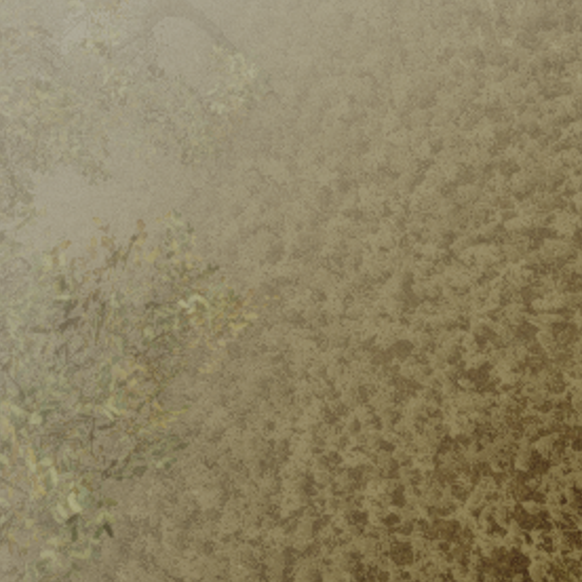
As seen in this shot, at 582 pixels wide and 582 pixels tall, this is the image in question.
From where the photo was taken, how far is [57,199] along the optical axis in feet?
69.1

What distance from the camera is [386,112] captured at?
15.0 meters

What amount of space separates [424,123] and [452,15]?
291 centimetres

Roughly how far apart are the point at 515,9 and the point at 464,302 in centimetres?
605

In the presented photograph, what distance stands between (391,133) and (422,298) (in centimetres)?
357

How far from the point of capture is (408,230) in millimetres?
13517

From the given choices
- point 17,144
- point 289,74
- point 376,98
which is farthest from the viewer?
point 289,74

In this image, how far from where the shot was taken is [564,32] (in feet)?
42.1

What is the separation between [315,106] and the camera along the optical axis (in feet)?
54.0

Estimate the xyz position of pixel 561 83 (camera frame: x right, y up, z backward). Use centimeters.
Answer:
(474, 382, -1289)

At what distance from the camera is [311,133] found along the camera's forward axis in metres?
16.3

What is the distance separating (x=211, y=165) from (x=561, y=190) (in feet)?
27.5

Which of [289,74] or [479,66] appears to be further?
[289,74]

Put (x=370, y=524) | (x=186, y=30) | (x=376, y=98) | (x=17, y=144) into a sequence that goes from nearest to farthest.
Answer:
(x=370, y=524)
(x=17, y=144)
(x=376, y=98)
(x=186, y=30)

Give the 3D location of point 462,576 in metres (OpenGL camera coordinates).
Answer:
(2.30, -3.97, -11.14)

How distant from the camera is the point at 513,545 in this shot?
35.3ft

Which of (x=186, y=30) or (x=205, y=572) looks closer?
(x=205, y=572)

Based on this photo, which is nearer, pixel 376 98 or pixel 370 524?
pixel 370 524

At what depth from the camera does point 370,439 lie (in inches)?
496

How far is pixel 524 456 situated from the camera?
11.1 m

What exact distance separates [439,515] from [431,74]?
28.1 ft

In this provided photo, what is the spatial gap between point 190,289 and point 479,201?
5652 mm

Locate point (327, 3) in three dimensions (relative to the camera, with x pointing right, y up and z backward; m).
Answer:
(0.94, 7.45, -17.01)
